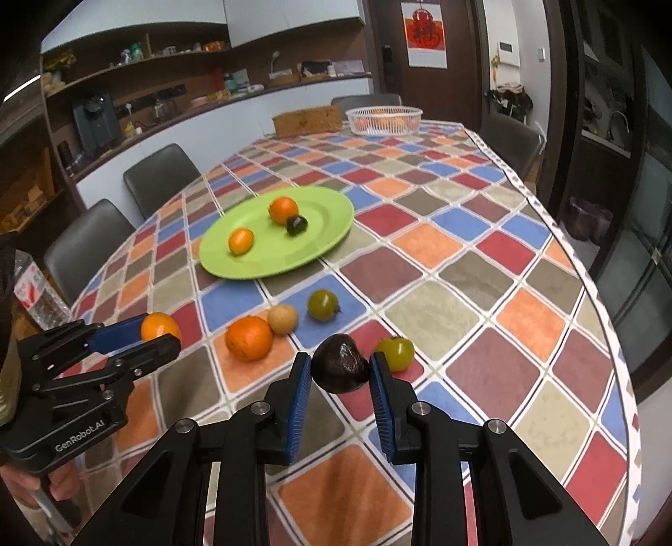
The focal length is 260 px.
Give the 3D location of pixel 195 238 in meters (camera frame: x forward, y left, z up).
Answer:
(0.387, 0.245, 0.086)

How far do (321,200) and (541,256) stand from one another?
0.320m

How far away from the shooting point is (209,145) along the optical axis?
123.6cm

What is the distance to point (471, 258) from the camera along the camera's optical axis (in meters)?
0.267

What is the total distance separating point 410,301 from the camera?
0.774 feet

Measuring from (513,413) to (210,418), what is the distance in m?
0.239

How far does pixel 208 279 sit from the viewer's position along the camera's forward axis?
0.302 metres

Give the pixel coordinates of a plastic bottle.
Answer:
(36, 295)

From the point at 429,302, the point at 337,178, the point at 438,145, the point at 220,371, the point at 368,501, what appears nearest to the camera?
the point at 368,501

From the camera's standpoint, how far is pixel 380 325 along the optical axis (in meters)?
0.222

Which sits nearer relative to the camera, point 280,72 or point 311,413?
point 311,413

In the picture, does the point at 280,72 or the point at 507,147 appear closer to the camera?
the point at 507,147

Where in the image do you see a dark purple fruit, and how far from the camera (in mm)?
[341,369], 109 mm

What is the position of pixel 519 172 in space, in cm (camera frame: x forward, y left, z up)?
(42.7, -39.6, 25.7)

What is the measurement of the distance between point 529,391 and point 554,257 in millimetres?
201

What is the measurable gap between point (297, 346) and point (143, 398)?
0.175 metres

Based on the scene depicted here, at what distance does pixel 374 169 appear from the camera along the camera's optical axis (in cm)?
48.4

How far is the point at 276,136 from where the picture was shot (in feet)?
3.081

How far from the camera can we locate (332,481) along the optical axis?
0.447 ft
